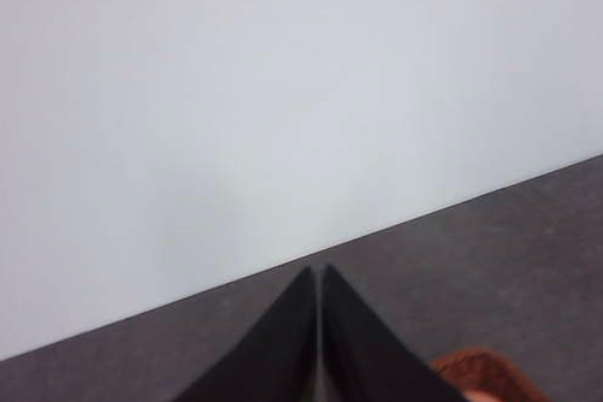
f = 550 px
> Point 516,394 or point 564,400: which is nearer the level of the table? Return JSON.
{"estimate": "point 564,400"}
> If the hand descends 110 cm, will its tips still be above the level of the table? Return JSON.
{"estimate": false}
